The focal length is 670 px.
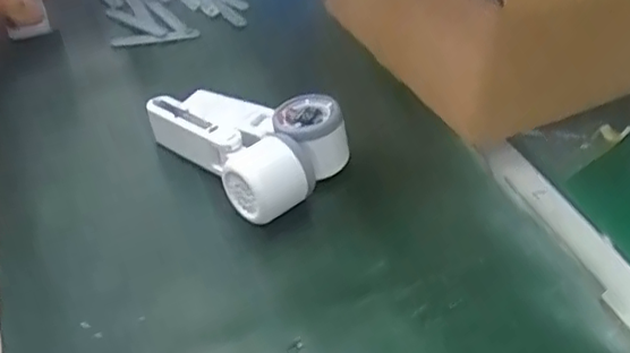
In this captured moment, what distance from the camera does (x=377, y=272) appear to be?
500 mm

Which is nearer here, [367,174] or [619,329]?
[619,329]

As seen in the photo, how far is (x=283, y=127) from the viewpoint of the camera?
547 millimetres

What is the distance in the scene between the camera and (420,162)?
58.0cm

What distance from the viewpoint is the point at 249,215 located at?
0.525 meters

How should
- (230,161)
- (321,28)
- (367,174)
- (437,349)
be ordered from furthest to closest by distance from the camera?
1. (321,28)
2. (367,174)
3. (230,161)
4. (437,349)

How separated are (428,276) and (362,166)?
0.126m

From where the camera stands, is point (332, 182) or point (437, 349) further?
point (332, 182)

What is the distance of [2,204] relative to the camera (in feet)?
2.075

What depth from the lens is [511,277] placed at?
49.4 centimetres

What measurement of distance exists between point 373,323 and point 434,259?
2.92 inches

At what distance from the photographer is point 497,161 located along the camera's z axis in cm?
58.3

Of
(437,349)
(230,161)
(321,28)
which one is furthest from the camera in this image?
(321,28)

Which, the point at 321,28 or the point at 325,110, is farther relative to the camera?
the point at 321,28

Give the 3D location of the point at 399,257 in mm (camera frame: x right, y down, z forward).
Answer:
(64, 62, 511)

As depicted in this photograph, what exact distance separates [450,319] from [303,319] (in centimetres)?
10.4

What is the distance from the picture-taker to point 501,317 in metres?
0.470

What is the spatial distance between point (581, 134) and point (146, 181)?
409 millimetres

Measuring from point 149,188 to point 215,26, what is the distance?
0.270 metres

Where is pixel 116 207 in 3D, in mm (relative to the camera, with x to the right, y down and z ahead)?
(-182, 29, 614)

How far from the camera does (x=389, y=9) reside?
25.08 inches

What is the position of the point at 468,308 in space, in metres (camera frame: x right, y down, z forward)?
(0.110, 0.094, 0.479)
